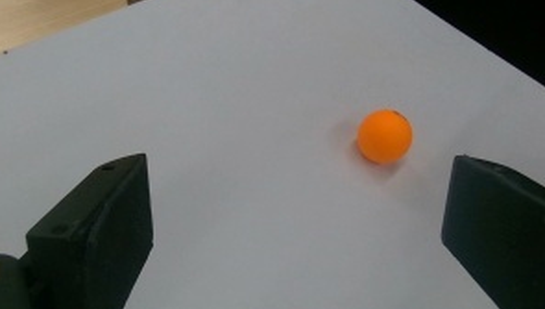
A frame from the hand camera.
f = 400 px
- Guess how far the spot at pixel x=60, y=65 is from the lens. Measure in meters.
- That's 0.296 meters.
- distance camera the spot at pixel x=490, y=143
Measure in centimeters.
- It's 36.5 centimeters away.
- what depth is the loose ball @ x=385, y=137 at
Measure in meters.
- The depth is 0.295 meters.
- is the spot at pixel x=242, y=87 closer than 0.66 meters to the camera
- Yes.
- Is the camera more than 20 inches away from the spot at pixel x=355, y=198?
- No.
